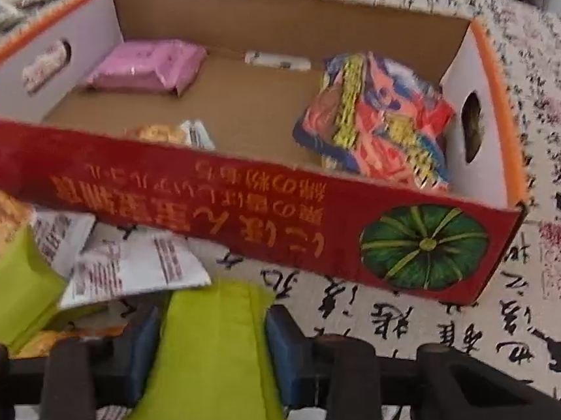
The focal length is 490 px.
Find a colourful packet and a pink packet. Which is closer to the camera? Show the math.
Colourful packet: pixel (381, 122), depth ≈ 25.0 cm
Pink packet: pixel (149, 64), depth ≈ 38.3 cm
Depths: 25.0 < 38.3
Closer: colourful packet
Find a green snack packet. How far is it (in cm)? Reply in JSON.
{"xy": [217, 370], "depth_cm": 10.2}
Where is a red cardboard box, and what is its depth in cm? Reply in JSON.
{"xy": [211, 201], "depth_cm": 23.2}
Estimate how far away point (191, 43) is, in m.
0.436
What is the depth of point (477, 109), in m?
0.274
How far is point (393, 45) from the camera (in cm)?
36.6
